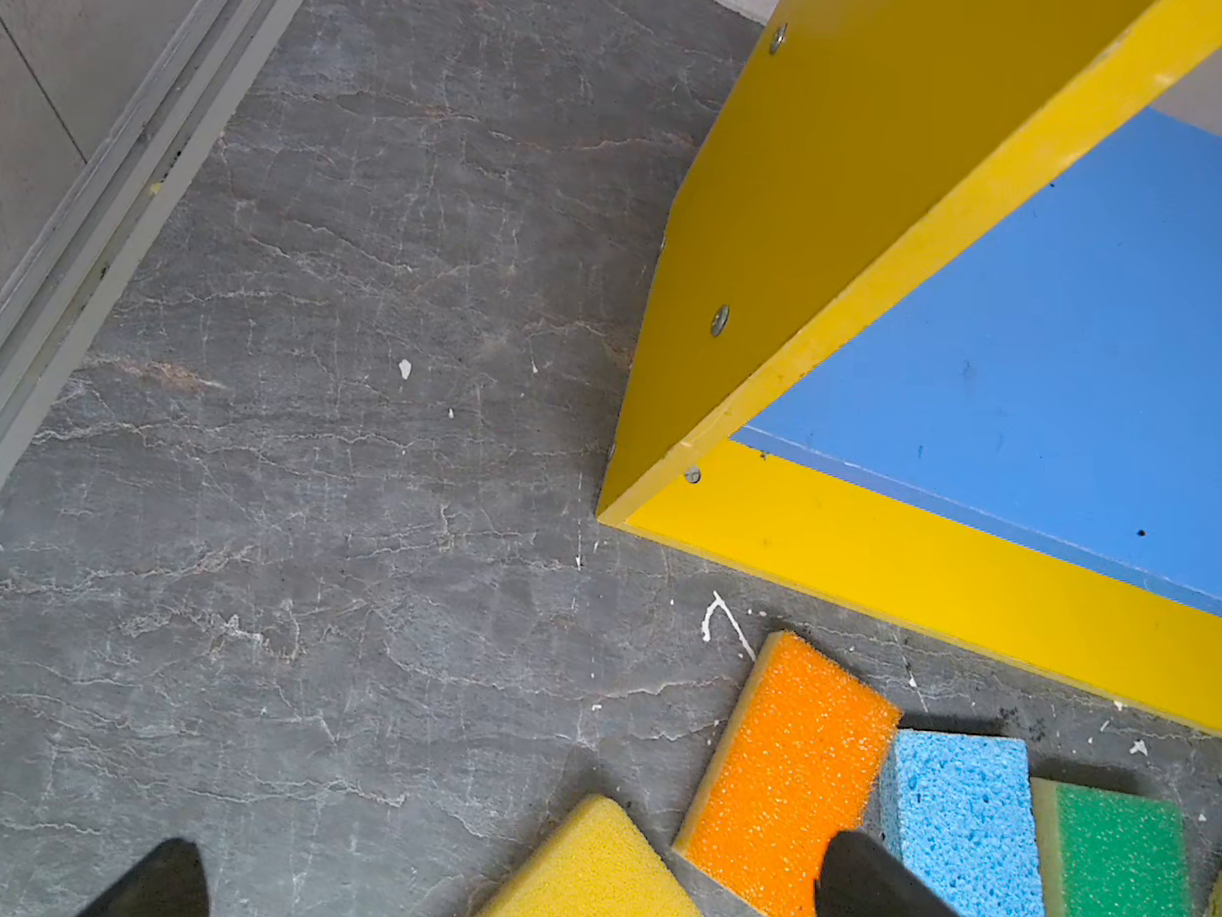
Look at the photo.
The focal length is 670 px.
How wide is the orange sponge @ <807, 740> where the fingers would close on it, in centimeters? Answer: 7.6
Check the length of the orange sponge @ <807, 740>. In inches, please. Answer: 4.4
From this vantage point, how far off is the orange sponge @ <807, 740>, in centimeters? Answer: 32.8
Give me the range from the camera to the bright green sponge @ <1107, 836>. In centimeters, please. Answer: 33.8
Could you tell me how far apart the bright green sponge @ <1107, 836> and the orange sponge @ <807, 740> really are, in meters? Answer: 0.163
